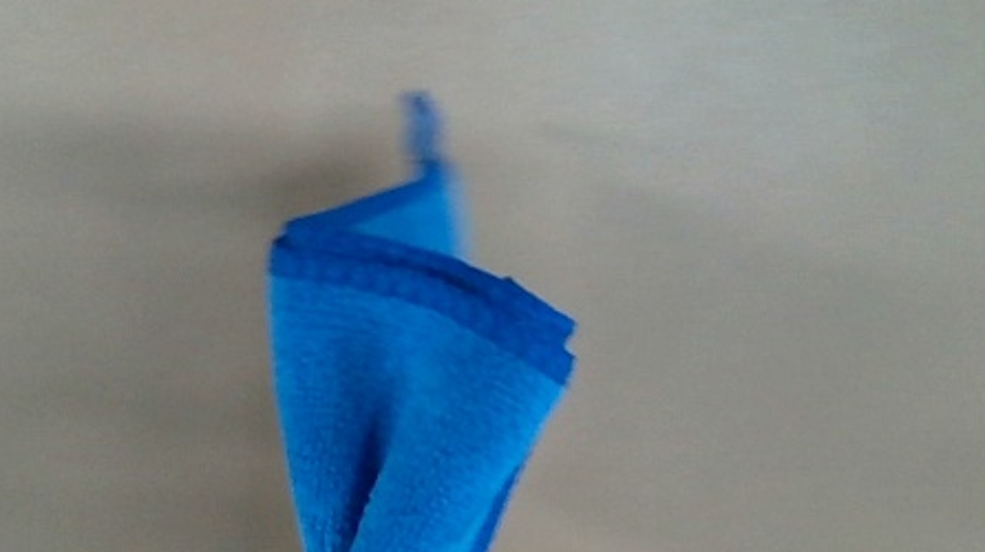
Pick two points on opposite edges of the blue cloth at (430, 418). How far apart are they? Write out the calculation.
Real span ≈ 4.6 cm
Edge pixels: (281, 418), (544, 418)
Span in the image = 544 - 281 = 263 px
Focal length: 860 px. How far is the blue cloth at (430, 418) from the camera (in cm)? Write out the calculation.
Depth = focal length × real span / span in the image = 860 × 4.6 / 263 = 15.0 cm
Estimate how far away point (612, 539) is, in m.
0.374
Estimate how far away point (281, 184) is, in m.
0.347
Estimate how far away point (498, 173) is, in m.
0.340
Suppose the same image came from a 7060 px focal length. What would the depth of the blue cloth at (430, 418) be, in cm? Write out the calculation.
Depth = focal length × real span / span in the image = 7060 × 4.6 / 263 = 123.5 cm
